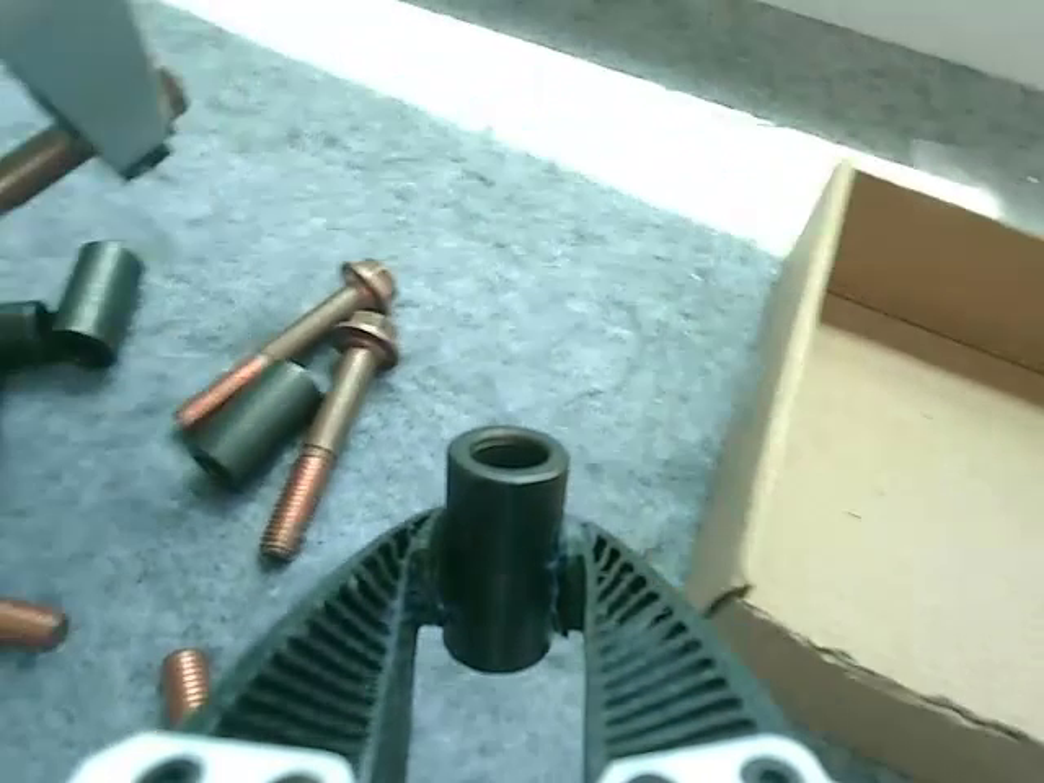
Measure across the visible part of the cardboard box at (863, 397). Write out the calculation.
Physical size ≈ 16.4 cm
Opposite edges: (863, 172), (863, 752)
Size in pixels = 752 - 172 = 580 px
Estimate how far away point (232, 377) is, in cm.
20.5
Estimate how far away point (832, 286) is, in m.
0.262
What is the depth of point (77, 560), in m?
0.178
